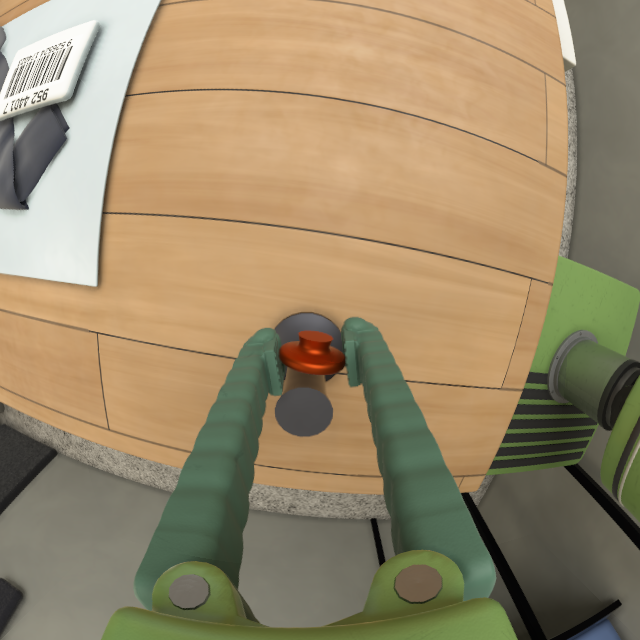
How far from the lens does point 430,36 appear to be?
0.890ft

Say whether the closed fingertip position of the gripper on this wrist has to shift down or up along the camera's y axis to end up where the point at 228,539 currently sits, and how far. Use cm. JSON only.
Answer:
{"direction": "down", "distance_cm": 3.9}

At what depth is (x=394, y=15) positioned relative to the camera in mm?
263

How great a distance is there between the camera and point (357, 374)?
200 millimetres

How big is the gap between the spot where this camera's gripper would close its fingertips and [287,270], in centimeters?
14.0

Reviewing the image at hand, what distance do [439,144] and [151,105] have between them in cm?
35.3

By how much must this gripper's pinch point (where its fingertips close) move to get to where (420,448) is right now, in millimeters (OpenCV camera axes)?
(37, 17, -143)

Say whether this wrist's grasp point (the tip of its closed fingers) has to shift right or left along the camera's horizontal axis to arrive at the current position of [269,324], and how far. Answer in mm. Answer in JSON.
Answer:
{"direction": "left", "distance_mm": 53}

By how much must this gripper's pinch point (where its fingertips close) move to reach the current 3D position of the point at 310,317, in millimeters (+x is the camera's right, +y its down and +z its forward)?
(-5, -26, 116)

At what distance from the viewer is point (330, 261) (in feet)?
1.127

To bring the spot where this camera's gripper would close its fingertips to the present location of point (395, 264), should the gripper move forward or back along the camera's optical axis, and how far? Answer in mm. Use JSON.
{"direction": "forward", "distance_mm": 113}

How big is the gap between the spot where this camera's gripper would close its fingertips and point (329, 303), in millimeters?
131

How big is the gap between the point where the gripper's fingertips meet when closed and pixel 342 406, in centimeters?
18.1

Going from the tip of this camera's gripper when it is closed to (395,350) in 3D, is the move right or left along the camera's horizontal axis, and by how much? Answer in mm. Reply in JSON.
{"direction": "right", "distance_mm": 96}

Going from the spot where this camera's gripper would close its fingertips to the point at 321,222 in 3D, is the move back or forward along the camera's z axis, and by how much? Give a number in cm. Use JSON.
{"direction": "forward", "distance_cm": 10.0}

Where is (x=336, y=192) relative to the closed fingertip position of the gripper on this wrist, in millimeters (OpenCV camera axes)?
(23, -162, 92)

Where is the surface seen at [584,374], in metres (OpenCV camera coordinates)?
(0.573, 0.118, 0.509)

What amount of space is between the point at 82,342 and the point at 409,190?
473 millimetres

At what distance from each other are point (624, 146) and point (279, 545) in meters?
2.180

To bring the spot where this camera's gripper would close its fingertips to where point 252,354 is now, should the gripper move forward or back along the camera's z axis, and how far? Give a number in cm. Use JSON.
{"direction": "back", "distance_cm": 3.3}
